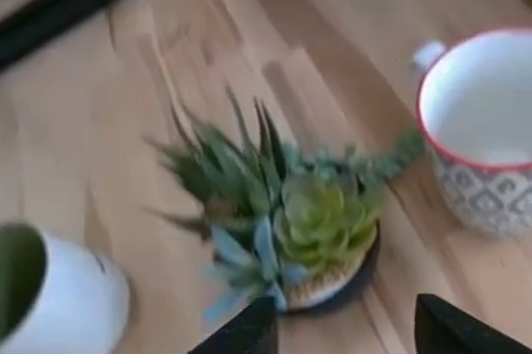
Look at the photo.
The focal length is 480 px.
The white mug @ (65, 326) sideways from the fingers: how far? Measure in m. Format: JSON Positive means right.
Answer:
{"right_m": -0.169}
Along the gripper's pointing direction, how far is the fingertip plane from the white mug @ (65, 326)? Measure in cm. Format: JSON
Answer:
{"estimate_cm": 17.6}
